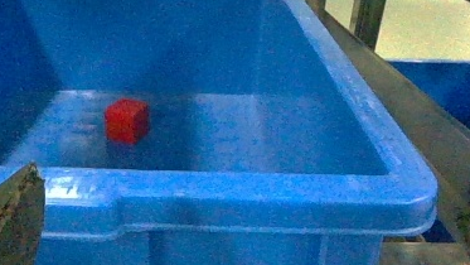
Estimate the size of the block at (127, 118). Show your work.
Physical size: about 5.0 cm
Opposite edges: (127, 99), (127, 144)
Size in pixels = 144 - 99 = 45 px
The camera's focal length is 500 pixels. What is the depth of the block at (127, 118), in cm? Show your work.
Distance = focal length * physical size / size in pixels = 500 * 5.0 / 45 = 55.6 cm
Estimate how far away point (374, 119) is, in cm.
23.8
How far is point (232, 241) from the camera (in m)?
0.199
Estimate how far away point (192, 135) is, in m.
0.568
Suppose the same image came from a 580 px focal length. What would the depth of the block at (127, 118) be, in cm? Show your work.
Distance = focal length * physical size / size in pixels = 580 * 5.0 / 45 = 64.4 cm
